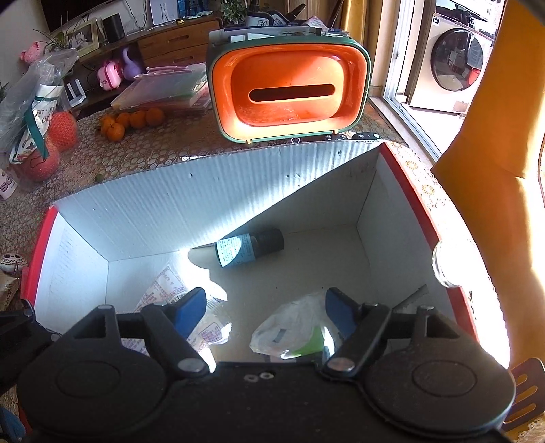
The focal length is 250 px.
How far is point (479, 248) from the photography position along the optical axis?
0.35m

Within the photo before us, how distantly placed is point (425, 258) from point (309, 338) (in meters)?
0.09

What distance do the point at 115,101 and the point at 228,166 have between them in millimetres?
403

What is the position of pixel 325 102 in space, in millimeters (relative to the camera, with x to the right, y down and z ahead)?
(72, -160, 278)

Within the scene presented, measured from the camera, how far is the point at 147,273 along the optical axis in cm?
23.7

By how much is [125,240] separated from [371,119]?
397mm

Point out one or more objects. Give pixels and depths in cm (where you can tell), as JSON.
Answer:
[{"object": "orange chair", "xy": [494, 136]}, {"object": "small brown bottle", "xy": [248, 246], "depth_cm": 21.9}]

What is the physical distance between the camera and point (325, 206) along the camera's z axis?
8.70 inches

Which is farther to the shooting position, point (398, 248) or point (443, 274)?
point (398, 248)

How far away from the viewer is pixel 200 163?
0.542 ft

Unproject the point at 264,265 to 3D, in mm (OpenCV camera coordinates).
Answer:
(-3, 30, 235)

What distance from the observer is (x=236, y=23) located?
1.08 m

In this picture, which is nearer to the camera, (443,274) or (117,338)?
(117,338)

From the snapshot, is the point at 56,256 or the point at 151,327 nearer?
the point at 151,327

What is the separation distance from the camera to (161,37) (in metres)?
1.07

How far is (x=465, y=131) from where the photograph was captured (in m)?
0.34

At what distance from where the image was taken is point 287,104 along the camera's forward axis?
0.895 ft

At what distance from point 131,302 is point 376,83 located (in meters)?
1.57
